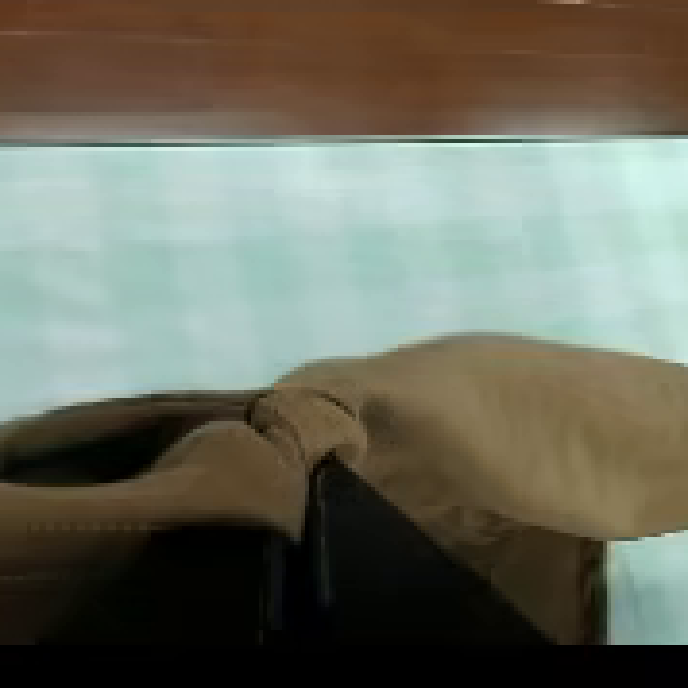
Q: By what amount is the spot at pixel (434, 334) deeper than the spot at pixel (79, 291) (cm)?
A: 11.2
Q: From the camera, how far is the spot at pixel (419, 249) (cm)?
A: 59.9
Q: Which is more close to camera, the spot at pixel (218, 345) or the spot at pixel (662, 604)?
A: spot at pixel (218, 345)
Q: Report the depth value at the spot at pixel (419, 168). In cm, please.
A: 61.7
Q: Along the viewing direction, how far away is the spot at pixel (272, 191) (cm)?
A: 55.1
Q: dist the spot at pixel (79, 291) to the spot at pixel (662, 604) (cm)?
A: 43.4
